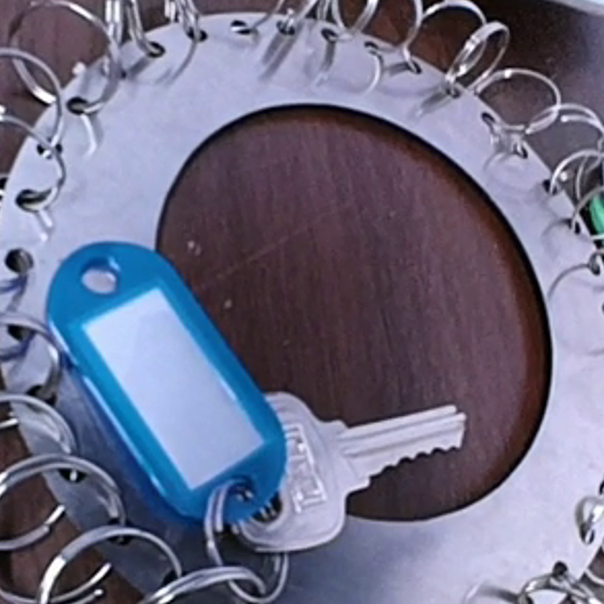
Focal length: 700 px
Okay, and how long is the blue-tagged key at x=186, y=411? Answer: 48 mm
